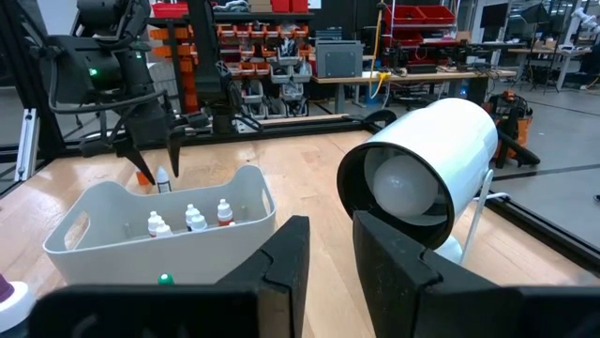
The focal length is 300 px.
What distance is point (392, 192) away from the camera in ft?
0.90

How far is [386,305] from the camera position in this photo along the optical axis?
76mm

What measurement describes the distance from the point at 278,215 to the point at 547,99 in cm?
497.1

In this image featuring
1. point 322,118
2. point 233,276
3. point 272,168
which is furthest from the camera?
point 322,118

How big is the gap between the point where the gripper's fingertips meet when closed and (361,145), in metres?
0.16

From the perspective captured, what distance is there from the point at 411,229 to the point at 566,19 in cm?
531.2

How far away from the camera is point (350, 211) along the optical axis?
0.30 metres

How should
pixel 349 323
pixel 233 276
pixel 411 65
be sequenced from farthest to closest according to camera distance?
pixel 411 65 → pixel 349 323 → pixel 233 276

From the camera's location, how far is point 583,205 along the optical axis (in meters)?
1.80

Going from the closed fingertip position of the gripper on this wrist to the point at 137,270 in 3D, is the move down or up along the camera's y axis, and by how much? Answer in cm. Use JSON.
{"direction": "down", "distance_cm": 7.0}

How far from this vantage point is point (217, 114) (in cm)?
68.9

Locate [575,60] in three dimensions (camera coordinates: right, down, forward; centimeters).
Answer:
(381.2, -152.6, 418.8)

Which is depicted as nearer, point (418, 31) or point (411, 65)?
point (411, 65)

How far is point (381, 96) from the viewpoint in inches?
107.01

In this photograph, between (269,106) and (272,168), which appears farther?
(269,106)

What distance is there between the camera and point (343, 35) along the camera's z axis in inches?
112.38

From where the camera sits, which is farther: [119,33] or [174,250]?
[119,33]

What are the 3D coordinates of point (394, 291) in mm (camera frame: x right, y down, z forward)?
(22, 28, 71)

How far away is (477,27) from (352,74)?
2.15m

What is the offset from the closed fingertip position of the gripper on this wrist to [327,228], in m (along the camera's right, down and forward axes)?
(0.024, 0.059, 0.293)

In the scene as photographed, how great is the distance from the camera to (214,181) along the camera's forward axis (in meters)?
0.54

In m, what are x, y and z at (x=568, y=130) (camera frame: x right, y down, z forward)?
(2.680, -0.393, 3.011)

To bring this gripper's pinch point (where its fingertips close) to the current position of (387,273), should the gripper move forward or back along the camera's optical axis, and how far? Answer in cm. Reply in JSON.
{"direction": "back", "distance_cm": 3.5}

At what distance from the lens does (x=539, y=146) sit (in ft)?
8.57

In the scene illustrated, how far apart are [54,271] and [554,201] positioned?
2.36 meters

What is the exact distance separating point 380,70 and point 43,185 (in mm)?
2212

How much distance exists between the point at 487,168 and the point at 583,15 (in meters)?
5.41
